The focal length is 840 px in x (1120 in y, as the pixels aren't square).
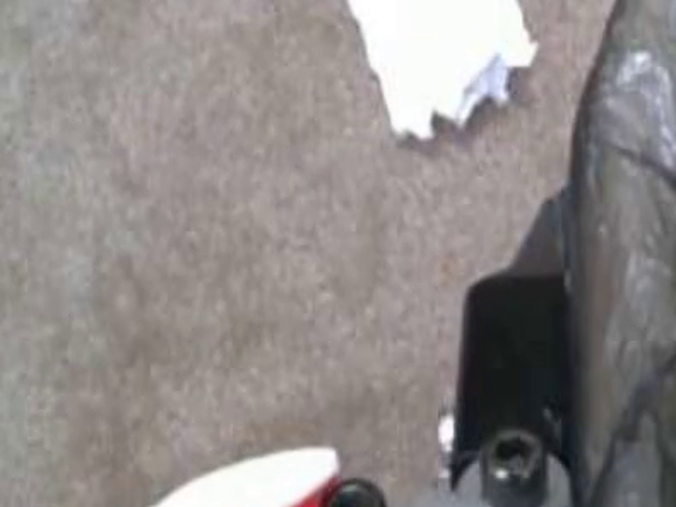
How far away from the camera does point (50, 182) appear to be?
0.49 meters

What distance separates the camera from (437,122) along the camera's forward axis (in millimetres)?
481

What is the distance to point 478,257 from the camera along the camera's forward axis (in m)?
0.45

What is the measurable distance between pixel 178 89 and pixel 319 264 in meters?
0.12

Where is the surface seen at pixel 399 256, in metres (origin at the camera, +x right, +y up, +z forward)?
(0.034, -0.001, 0.458)

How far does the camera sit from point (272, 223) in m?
0.47

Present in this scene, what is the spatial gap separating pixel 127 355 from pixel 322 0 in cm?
19.1

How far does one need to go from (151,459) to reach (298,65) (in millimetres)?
183

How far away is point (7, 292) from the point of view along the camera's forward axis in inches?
18.43

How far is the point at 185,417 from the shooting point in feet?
1.44

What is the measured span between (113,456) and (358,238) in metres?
0.14

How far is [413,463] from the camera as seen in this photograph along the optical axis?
16.53 inches

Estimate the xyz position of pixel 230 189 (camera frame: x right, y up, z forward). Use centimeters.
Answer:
(-5.6, 2.6, 47.8)

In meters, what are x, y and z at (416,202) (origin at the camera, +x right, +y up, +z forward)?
(0.045, 0.021, 0.467)

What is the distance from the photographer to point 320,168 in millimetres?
479

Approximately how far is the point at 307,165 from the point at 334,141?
19mm

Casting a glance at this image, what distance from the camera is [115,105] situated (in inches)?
19.72

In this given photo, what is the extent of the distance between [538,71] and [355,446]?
0.20m
